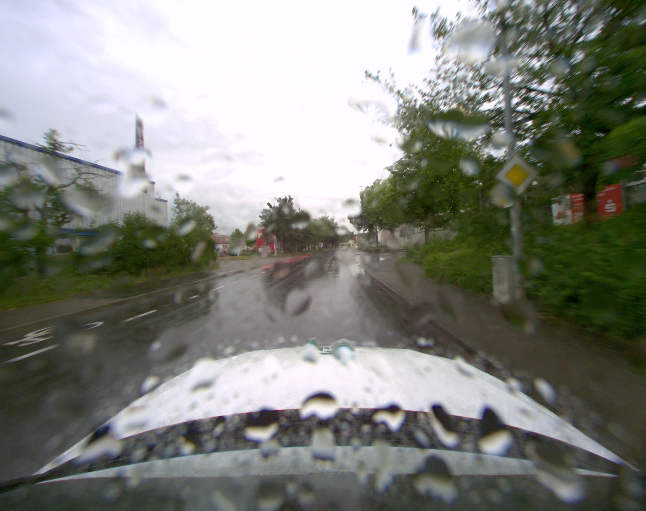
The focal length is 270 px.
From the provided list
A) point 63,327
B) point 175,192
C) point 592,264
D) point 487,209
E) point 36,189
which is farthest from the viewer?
point 175,192

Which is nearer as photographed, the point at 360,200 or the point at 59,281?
the point at 59,281

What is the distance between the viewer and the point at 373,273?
13.0 metres

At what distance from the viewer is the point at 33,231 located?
25.1ft

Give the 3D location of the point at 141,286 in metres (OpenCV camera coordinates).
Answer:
(-8.26, 1.39, 12.40)

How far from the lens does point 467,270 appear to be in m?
7.51

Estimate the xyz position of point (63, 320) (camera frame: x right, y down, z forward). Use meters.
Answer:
(-5.81, 1.42, 6.16)

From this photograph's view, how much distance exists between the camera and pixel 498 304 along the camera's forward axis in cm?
574

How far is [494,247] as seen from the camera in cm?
671

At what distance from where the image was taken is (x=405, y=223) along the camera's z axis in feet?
64.7

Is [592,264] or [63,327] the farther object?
[63,327]

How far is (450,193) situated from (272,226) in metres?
29.0

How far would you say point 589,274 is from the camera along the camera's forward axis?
3.59m

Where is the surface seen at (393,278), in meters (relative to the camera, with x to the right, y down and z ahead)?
(2.88, 0.91, 10.96)

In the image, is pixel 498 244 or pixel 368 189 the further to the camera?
pixel 368 189

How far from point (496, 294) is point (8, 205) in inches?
587

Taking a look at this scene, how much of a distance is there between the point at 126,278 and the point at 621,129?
14797mm

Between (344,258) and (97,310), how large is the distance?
2024 inches

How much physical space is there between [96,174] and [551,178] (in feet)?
43.9

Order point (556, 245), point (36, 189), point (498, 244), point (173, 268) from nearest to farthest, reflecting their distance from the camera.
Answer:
point (556, 245) < point (498, 244) < point (36, 189) < point (173, 268)

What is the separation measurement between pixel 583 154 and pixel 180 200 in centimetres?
3056

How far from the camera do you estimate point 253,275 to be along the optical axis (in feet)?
48.1

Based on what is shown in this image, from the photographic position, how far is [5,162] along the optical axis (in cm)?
917
